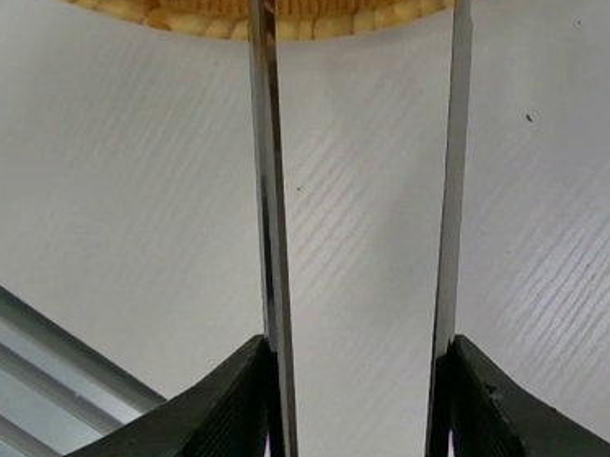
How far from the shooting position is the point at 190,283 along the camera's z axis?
26.3 centimetres

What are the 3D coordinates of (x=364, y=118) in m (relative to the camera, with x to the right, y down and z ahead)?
(0.023, -0.041, 0.240)

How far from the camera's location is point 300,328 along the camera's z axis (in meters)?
0.26

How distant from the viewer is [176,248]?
262 millimetres

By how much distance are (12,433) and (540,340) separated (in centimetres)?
22.8

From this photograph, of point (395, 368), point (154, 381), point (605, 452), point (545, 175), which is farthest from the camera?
point (154, 381)

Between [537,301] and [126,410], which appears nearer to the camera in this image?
[537,301]

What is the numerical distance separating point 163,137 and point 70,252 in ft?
0.20

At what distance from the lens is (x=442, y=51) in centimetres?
23.1

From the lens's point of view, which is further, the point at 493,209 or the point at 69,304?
the point at 69,304

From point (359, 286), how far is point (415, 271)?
0.074 feet

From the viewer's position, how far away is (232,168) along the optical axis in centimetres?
25.2

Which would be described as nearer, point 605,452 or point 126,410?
point 605,452

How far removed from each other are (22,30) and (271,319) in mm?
148

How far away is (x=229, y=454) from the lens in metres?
0.10

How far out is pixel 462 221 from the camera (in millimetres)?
237

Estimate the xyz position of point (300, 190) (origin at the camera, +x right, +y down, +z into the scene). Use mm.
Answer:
(-1, -15, 248)

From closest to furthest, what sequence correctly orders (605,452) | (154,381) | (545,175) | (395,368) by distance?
1. (605,452)
2. (545,175)
3. (395,368)
4. (154,381)

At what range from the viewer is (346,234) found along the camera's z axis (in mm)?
247

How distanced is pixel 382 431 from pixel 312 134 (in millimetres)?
122

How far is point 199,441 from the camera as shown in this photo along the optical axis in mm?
88

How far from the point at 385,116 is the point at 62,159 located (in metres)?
0.13

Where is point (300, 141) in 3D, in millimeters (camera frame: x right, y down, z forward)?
(-1, -33, 246)
